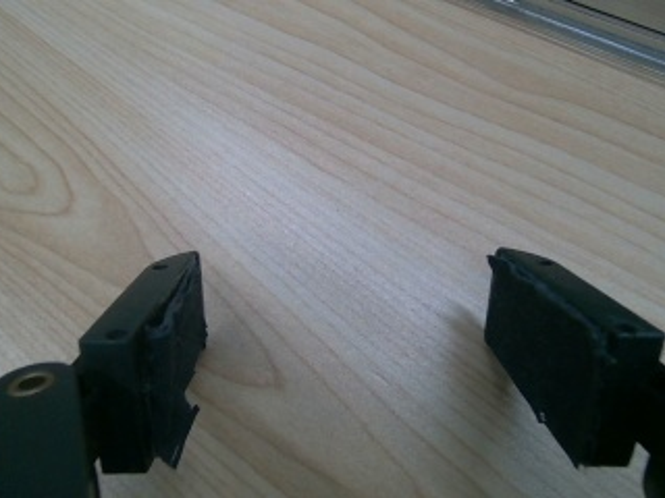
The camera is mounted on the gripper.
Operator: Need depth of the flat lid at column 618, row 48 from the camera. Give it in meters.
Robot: 0.162 m, roughly.
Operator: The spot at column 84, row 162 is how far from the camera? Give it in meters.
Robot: That's 0.130 m.
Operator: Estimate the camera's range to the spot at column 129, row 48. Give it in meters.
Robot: 0.157 m from the camera.
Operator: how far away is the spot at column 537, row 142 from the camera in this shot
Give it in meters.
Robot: Depth: 0.141 m.
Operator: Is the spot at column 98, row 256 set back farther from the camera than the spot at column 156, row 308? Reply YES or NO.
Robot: YES
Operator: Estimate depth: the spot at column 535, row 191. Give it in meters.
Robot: Roughly 0.132 m from the viewpoint.
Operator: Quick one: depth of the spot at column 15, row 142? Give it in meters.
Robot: Maybe 0.133 m.
